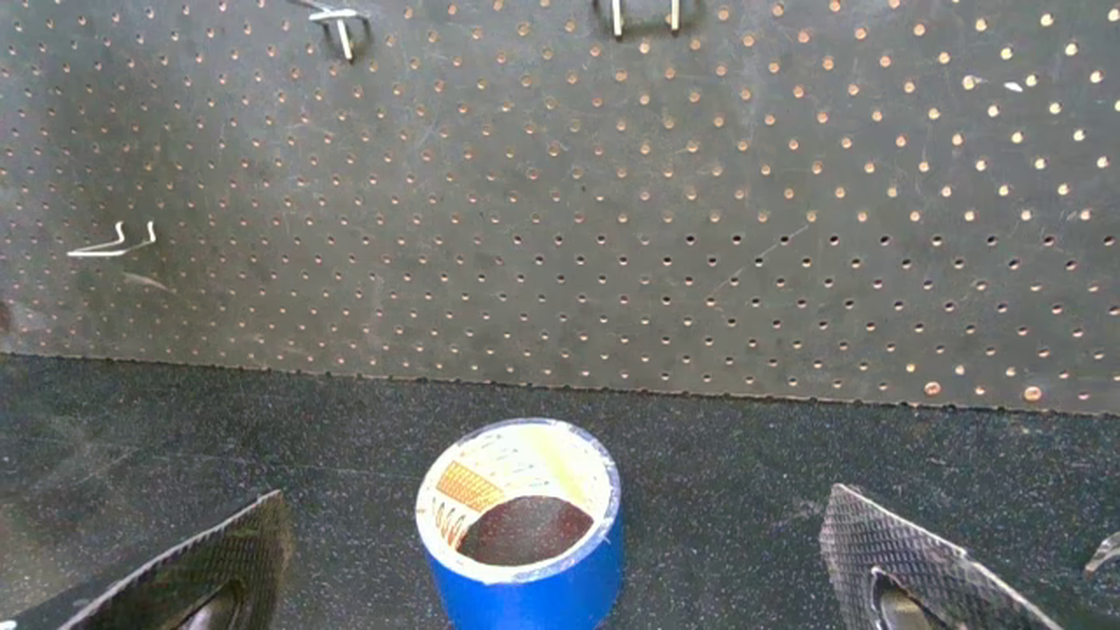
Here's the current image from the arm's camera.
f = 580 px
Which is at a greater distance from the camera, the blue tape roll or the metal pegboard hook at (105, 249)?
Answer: the metal pegboard hook
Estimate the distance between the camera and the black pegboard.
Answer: 11.9 in
